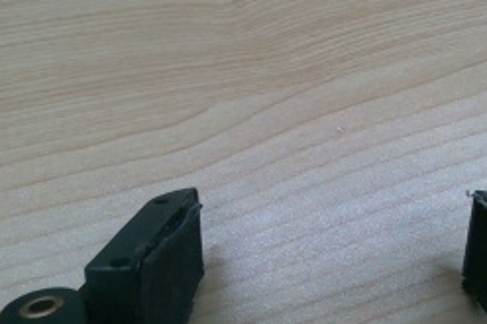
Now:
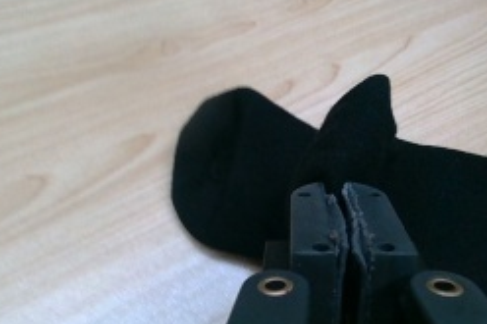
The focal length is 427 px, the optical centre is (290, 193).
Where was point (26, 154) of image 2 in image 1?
out of view
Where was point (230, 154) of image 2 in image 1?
out of view
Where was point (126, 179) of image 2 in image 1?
out of view
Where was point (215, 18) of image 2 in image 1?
out of view
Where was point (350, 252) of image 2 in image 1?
on the gripper
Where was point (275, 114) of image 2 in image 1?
out of view
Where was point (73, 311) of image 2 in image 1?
out of view
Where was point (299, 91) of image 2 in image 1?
out of view
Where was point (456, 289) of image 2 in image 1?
on the gripper
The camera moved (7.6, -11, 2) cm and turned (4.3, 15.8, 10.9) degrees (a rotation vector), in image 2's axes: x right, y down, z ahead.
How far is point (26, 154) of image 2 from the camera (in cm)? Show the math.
Same point in image 1: out of view, so can't triangulate
Depth by eye ≈ 18.7 cm
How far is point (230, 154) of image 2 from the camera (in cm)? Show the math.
Same point in image 1: out of view, so can't triangulate
Depth by eye ≈ 19.2 cm
